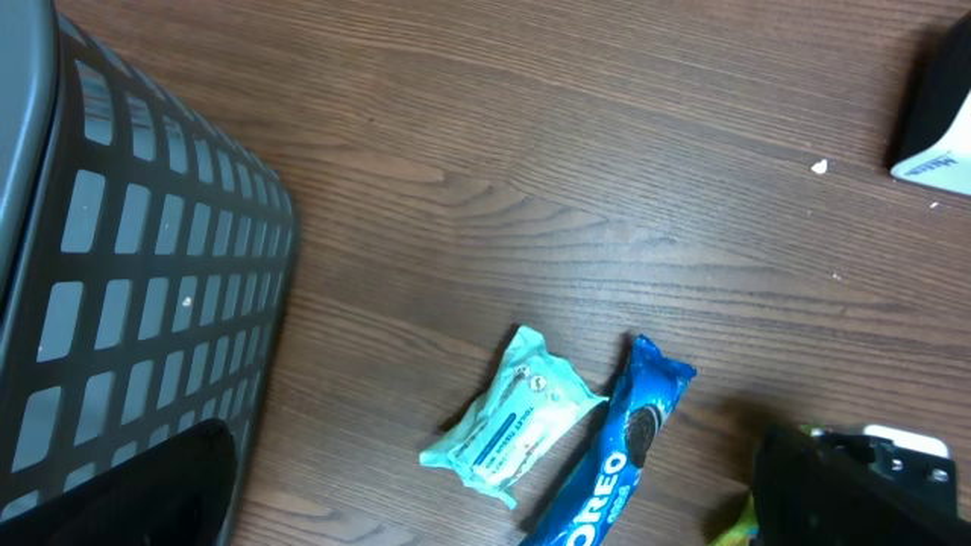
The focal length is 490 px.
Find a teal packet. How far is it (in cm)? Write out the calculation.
Pixel: (537, 399)
Edges: (467, 486), (565, 360)
Size in pixels = √((565 − 467)² + (486 − 360)²) = 160 px
Physical size ≈ 11.6 cm
Distance = focal length × physical size / size in pixels = 490 × 11.6 / 160 = 35.5 cm
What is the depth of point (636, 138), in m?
0.386
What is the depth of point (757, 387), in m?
0.384
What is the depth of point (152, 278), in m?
0.207
